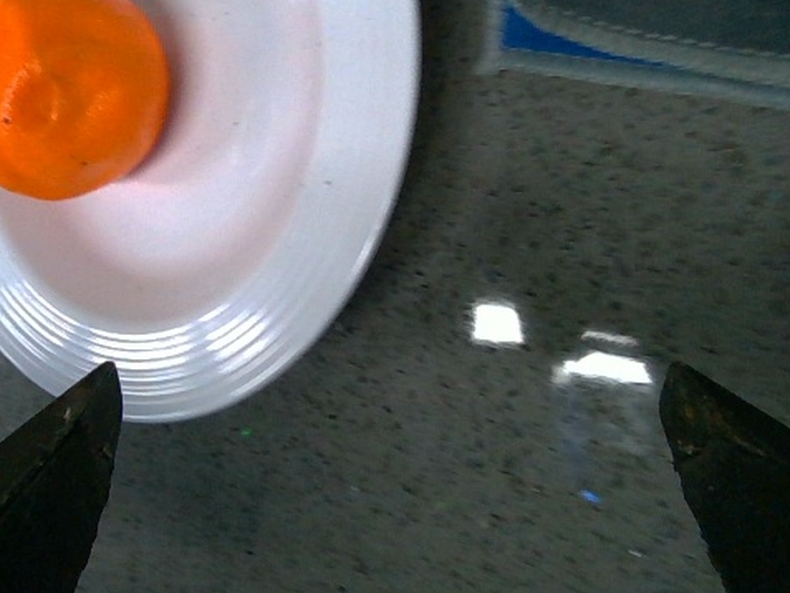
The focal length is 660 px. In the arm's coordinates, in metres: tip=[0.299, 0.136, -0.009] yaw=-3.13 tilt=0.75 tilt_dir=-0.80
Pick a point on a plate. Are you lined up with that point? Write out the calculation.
Plate: pixel (199, 272)
Where the gripper would land if it went straight down: (539, 313)
Error right in the image ≈ -0.108 m
Error up in the image ≈ 0.007 m
Image right, in the arm's axes = (cos(yaw), sin(yaw)) = (cos(-3.13), sin(-3.13)) = (-1.000, -0.012)
Image up, in the arm's axes = (-sin(yaw), cos(yaw)) = (0.012, -1.000)
Move = error right × image right + error up × image up = -0.108 × (-1.000, -0.012) + 0.007 × (0.012, -1.000) = (0.108, -0.006) m
Target = tip + move = (0.299, 0.136) + (0.108, -0.006) = (0.407, 0.130) m
Length of the move = √(0.108² + (-0.006)²) = 0.108 m
Lined up (within 0.02 m)? 0.108 ≥ 0.02, so no
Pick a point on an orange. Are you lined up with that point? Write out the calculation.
Orange: pixel (52, 70)
Where the gripper would land if it went straight down: (539, 313)
Error right in the image ≈ -0.127 m
Error up in the image ≈ 0.069 m
Image right, in the arm's axes = (cos(yaw), sin(yaw)) = (cos(-3.13), sin(-3.13)) = (-1.000, -0.012)
Image up, in the arm's axes = (-sin(yaw), cos(yaw)) = (0.012, -1.000)
Move = error right × image right + error up × image up = -0.127 × (-1.000, -0.012) + 0.069 × (0.012, -1.000) = (0.128, -0.067) m
Target = tip + move = (0.299, 0.136) + (0.128, -0.067) = (0.427, 0.069) m
Length of the move = √(0.128² + (-0.067)²) = 0.144 m
Lined up (within 0.02 m)? 0.144 ≥ 0.02, so no
